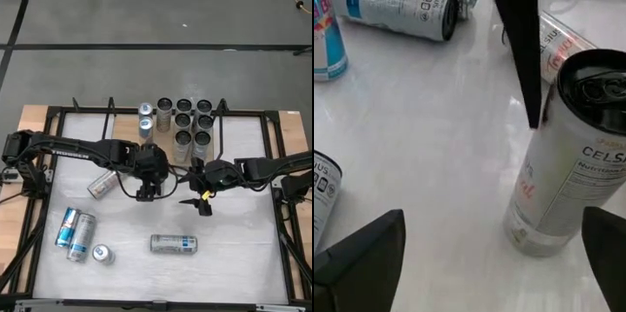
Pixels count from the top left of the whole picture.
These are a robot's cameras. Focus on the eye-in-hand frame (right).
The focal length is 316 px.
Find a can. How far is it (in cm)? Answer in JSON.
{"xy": [586, 151], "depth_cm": 13.8}
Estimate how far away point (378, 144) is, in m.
0.311
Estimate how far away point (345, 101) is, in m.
0.340
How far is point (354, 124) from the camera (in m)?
0.323
